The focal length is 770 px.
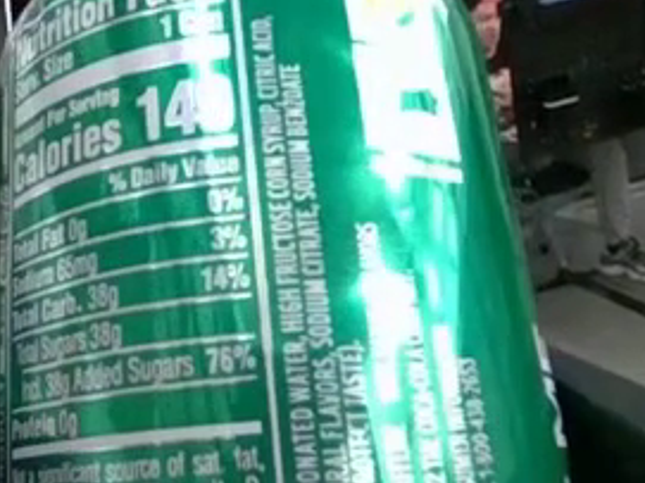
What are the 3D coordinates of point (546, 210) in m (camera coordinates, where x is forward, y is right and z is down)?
(3.583, 0.972, -0.139)

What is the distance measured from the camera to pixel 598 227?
134.32 inches

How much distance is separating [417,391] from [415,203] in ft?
0.063

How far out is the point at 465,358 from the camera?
0.254ft

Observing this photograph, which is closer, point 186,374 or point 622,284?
point 186,374

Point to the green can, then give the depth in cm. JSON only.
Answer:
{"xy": [265, 255], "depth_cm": 7.4}

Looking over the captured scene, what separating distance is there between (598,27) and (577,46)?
8.3 centimetres

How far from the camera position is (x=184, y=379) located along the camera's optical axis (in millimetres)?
70

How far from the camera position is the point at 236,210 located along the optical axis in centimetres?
7.5

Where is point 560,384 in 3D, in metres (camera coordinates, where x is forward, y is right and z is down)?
(0.094, 0.027, 0.016)

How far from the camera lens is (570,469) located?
8.9 cm

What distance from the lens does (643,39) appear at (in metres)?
2.298

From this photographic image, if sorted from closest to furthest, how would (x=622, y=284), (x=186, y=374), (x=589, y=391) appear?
1. (x=186, y=374)
2. (x=589, y=391)
3. (x=622, y=284)

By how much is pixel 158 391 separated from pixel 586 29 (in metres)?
2.338

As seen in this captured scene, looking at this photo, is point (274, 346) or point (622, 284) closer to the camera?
point (274, 346)

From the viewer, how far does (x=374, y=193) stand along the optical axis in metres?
0.079

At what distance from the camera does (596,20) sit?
7.273 ft

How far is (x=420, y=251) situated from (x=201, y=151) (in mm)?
24
